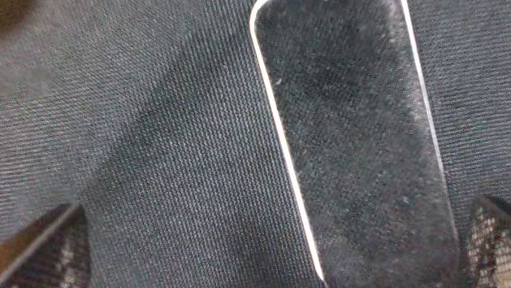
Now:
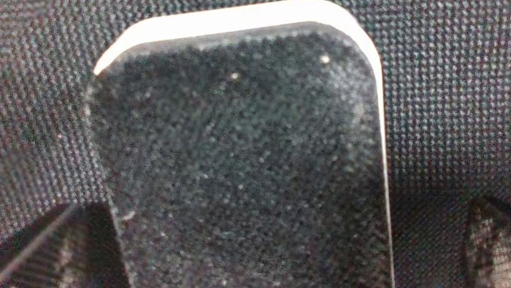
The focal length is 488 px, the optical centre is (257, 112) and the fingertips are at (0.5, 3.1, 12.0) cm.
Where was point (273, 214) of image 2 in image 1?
[354, 72]
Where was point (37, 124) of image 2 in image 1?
[212, 60]
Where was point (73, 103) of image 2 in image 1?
[231, 45]
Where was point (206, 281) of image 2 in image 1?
[322, 116]
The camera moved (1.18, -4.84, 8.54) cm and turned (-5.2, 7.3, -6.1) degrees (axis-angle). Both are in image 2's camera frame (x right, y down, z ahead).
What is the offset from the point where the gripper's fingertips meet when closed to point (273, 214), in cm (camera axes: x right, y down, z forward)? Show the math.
Match in image 1: (354, 72)
Lens distortion: small
Without the rotation = (354, 72) rotated by (5.2, -7.3, 6.1) degrees = (297, 35)
Parallax in y = 35 - 214 = -179 px
Pixels from centre = 35 - 112 = -77 px
Depth = (focal length * move down - pixels from centre * move ahead) / parallax = (488 * (-4.84) - (-77) * 8.54) / (-179) = (-2361.92 - (-657.58)) / (-179) = -1704.34 / (-179) = 9.5 cm
Right of the camera = (x - centre x) * depth / focal length = (273 - 257) * 9.5 / 488 = 0.3 cm
Down from the camera = (y - centre y) * depth / focal length = (214 - 112) * 9.5 / 488 = 2.0 cm
From the fingertips = (right, down, depth) - fingertips = (0.3, 2.0, 9.5) - (0.5, 3.1, 12.0) = (-0.2, -1.1, -2.5) cm
If I closed now, would that point be between the fingertips? no
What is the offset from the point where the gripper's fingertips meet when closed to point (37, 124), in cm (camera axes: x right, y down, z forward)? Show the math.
Match in image 1: (212, 60)
Lens distortion: small
Without the rotation = (212, 60) rotated by (5.2, -7.3, 6.1) degrees = (156, 5)
Parallax in x = 156 - 37 = 119 px
Pixels from centre = 156 - 257 = -101 px
Depth = (focal length * move right - pixels from centre * move ahead) / parallax = (488 * 1.18 - (-101) * 8.54) / 119 = (575.84 - (-862.54)) / 119 = 1438.38 / 119 = 12.1 cm
Right of the camera = (x - centre x) * depth / focal length = (37 - 257) * 12.1 / 488 = -5.5 cm
Down from the camera = (y - centre y) * depth / focal length = (124 - 112) * 12.1 / 488 = 0.3 cm
From the fingertips = (right, down, depth) - fingertips = (-5.5, 0.3, 12.1) - (0.5, 3.1, 12.0) = (-6.0, -2.8, 0.1) cm
If I closed now, would that point be between the fingertips? no
